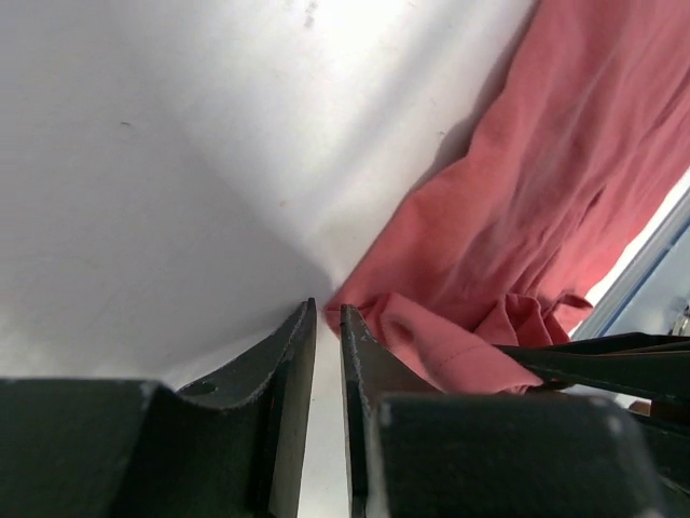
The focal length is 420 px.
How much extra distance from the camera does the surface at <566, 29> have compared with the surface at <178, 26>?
5.7 cm
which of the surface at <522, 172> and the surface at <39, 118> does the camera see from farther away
the surface at <522, 172>
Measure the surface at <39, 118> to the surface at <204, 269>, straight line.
5.1 cm
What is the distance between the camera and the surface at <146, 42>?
8.3 cm
